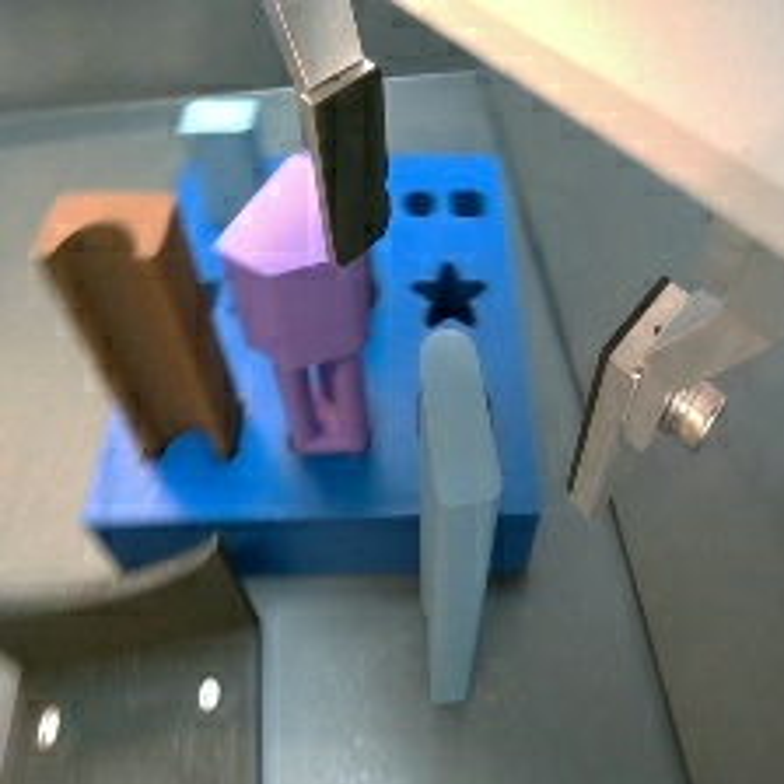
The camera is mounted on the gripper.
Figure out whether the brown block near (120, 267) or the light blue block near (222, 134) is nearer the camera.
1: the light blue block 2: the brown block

2

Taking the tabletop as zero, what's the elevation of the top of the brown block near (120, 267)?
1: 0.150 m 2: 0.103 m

1

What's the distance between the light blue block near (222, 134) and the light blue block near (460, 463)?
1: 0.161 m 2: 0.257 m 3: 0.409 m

2

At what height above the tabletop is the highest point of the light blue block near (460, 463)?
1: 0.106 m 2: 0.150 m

2

